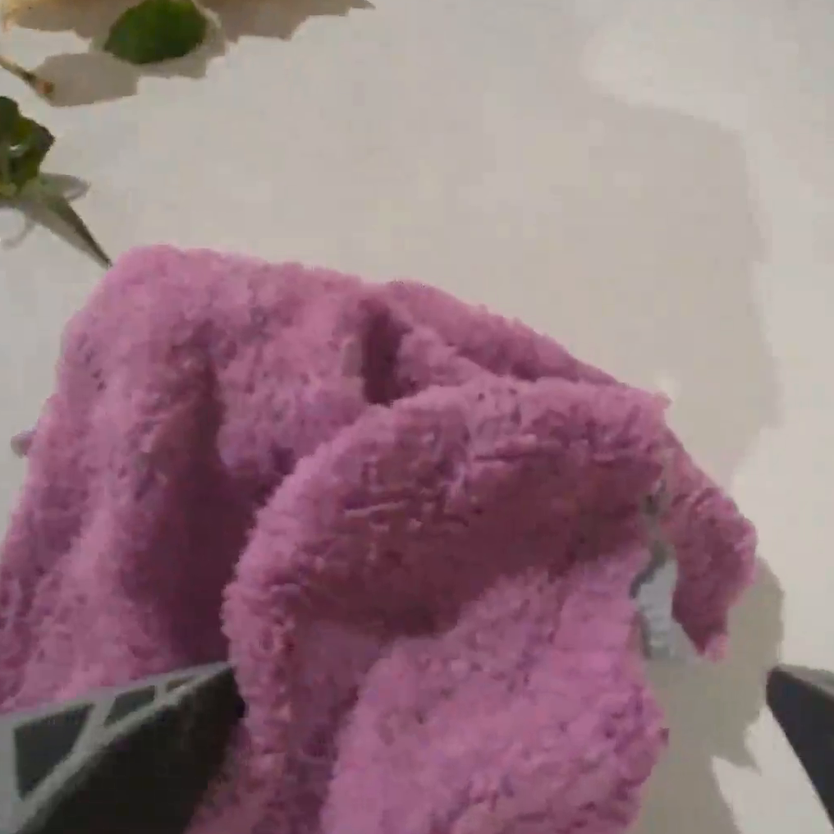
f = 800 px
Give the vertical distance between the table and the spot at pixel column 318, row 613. 0.041 m
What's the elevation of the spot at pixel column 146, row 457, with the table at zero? 0.027 m
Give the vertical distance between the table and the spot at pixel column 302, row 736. 0.034 m
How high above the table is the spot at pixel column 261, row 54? 0.000 m
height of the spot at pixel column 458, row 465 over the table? 0.052 m
